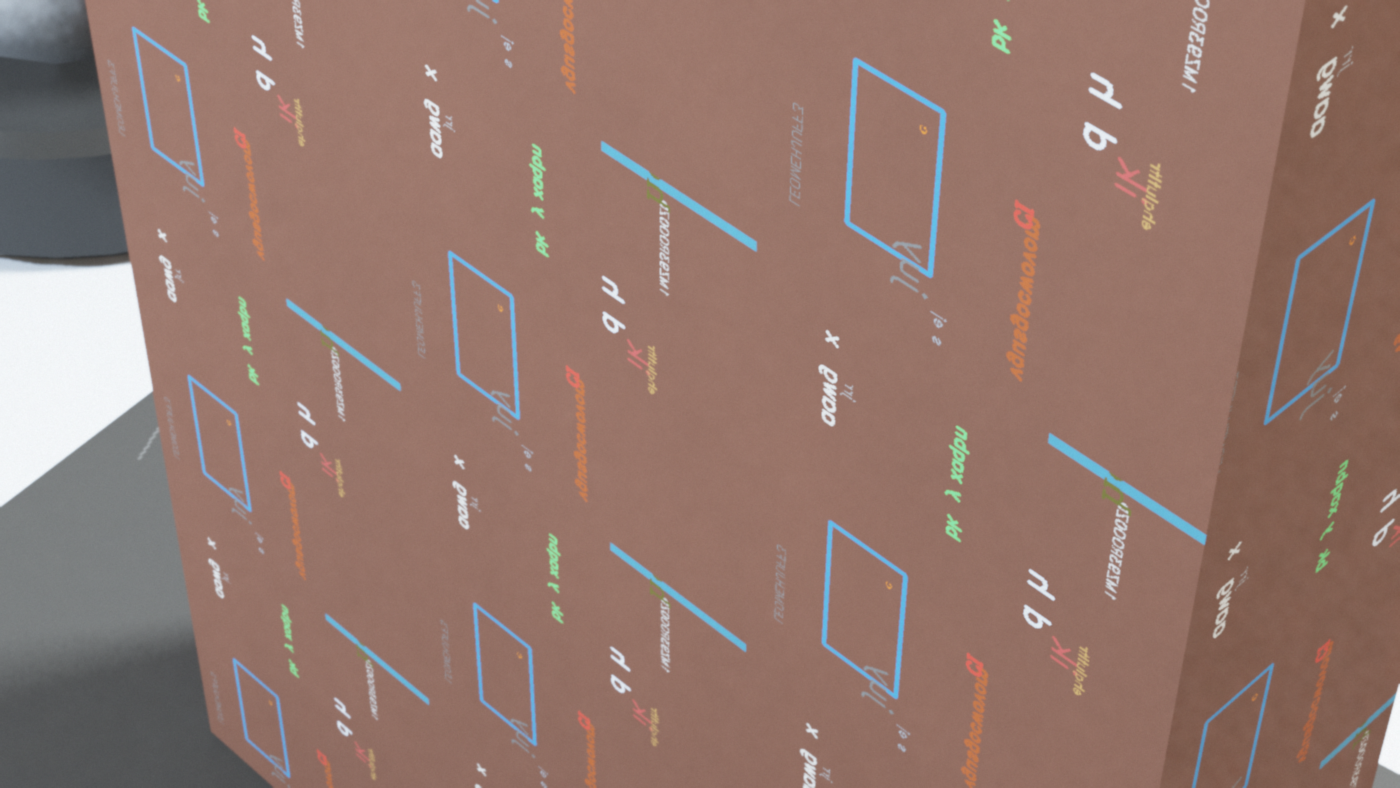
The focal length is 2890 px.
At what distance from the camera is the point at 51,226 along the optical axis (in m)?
0.615

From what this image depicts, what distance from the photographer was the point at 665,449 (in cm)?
35.9

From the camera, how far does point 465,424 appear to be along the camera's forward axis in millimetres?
395

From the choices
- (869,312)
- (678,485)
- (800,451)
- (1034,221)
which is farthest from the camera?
(678,485)

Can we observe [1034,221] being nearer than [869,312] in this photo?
Yes

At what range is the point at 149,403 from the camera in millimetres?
592

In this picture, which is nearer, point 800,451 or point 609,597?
point 800,451

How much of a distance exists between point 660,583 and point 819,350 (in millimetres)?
64

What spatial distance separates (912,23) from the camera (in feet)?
0.930

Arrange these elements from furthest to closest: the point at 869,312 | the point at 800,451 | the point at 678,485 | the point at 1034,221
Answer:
the point at 678,485, the point at 800,451, the point at 869,312, the point at 1034,221

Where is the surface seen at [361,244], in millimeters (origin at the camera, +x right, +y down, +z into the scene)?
(-46, -20, 391)

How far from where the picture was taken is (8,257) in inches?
24.68

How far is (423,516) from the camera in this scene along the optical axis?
0.419 meters

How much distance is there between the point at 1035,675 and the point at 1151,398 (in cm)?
5.0

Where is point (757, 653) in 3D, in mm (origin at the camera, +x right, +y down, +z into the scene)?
(7, 33, 368)

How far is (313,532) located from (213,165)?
6.7 centimetres

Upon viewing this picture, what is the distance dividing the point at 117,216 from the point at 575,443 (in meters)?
0.267

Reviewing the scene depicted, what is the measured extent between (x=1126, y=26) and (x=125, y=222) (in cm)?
22.2

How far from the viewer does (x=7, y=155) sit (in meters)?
0.603

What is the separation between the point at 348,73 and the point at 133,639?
0.206m

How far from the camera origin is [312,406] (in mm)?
428

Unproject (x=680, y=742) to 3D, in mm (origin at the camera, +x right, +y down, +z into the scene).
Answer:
(-3, 48, 395)
